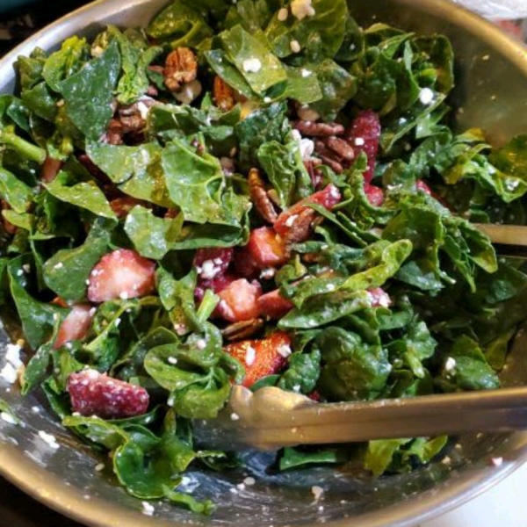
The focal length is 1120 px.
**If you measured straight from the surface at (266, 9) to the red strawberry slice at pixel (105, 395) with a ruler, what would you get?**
7.9 inches

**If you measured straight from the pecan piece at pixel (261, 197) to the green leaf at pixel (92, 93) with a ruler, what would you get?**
3.4 inches

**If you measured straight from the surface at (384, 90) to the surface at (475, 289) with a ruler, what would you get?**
4.0 inches

